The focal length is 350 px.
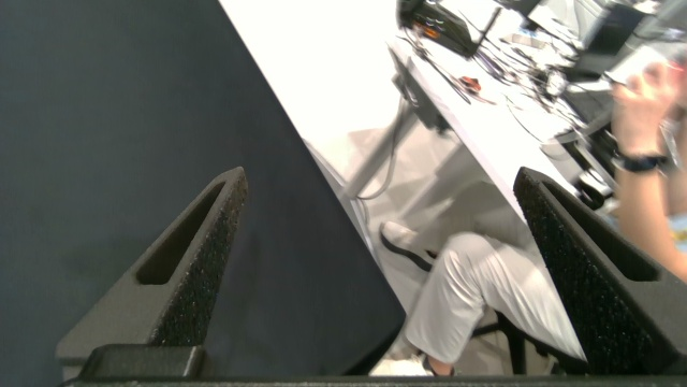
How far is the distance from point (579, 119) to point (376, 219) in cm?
65.5

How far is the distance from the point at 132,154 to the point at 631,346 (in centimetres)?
41.0

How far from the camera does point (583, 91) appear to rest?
3.039 feet

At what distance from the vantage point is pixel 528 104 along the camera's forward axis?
2.700 feet

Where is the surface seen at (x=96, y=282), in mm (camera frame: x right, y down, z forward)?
(-211, 74, 289)

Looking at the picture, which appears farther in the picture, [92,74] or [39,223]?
[92,74]

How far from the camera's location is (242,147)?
0.421m

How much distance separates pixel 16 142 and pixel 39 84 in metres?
0.076

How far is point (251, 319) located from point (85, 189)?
0.647 feet

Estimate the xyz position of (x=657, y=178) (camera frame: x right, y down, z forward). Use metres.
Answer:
(0.507, -0.025, 0.567)

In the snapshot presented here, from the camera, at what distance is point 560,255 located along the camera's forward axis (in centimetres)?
9.6

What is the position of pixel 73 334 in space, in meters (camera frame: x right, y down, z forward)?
(-0.052, 0.027, 0.066)

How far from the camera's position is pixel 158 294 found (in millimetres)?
73

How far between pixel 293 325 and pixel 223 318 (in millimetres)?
65

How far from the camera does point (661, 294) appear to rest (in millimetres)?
72

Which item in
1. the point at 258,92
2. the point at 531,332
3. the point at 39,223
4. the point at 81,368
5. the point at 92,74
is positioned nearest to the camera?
the point at 81,368

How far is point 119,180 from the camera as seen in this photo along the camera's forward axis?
1.118 ft

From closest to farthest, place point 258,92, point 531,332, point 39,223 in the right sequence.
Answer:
1. point 39,223
2. point 258,92
3. point 531,332

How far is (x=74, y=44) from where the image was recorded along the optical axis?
398mm

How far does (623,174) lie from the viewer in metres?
0.587

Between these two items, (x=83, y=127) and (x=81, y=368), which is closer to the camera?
(x=81, y=368)

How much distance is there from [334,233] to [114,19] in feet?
1.282

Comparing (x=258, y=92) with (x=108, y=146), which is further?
(x=258, y=92)
